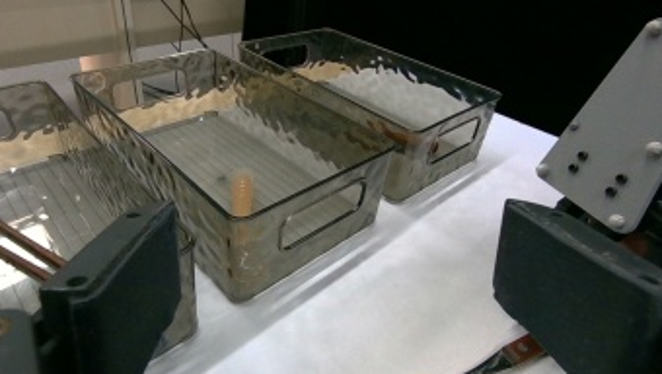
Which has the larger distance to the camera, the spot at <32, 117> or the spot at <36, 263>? The spot at <32, 117>.
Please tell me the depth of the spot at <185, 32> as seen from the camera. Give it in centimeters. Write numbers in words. One hundred sixty-two centimetres.
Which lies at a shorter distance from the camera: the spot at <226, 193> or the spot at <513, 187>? The spot at <226, 193>.
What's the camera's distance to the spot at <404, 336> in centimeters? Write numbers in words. Twenty-eight centimetres.
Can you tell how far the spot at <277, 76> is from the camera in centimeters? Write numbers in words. Forty-five centimetres.
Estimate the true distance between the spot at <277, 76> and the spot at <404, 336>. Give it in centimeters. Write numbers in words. Twenty-nine centimetres.
